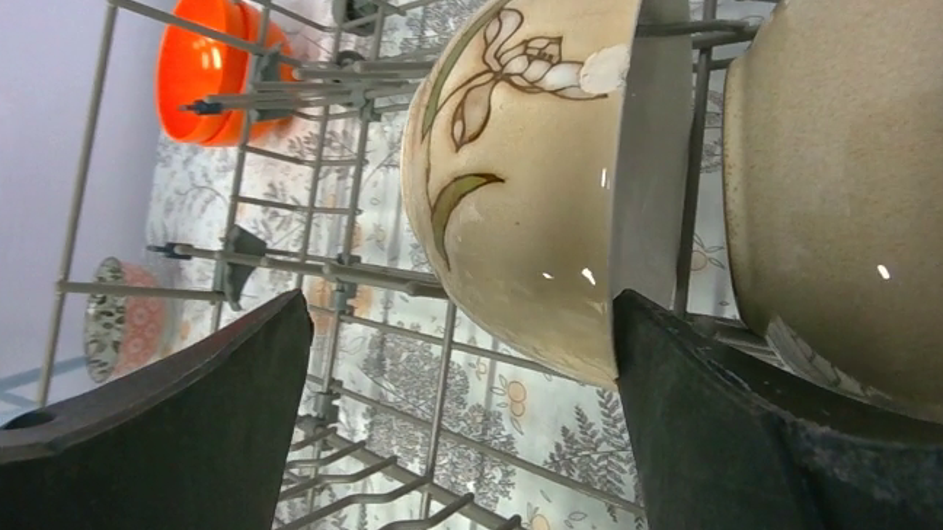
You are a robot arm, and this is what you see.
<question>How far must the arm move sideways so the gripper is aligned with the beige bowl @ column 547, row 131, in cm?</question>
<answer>right by 1.8 cm</answer>
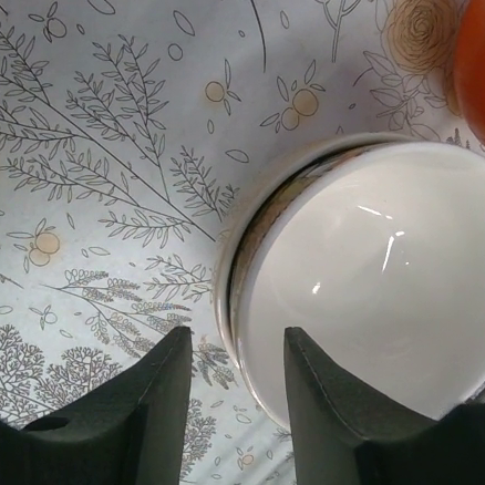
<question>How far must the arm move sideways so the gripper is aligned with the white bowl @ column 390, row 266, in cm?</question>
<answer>right by 6.8 cm</answer>
